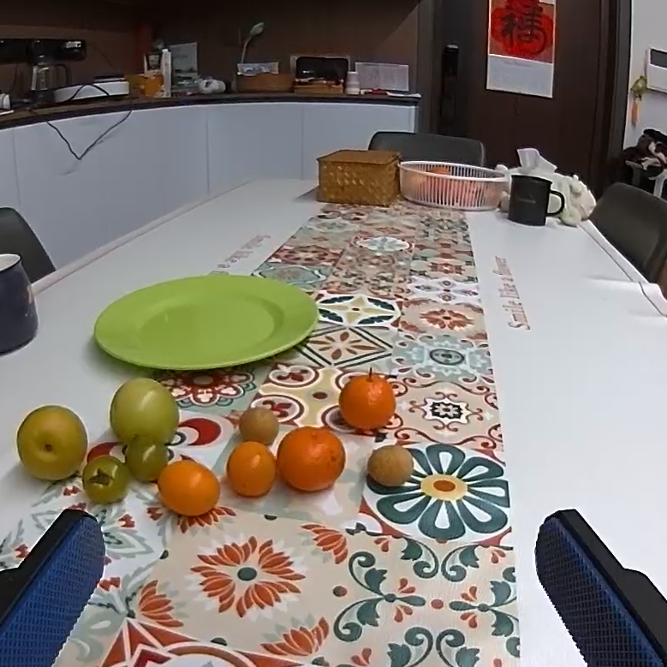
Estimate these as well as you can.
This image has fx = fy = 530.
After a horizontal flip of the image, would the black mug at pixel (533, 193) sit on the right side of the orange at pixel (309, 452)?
no
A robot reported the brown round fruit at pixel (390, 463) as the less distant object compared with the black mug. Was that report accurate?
yes
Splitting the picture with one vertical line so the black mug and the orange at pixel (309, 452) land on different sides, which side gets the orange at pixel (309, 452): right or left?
left
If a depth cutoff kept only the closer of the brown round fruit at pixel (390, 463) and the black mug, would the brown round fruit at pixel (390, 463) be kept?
yes
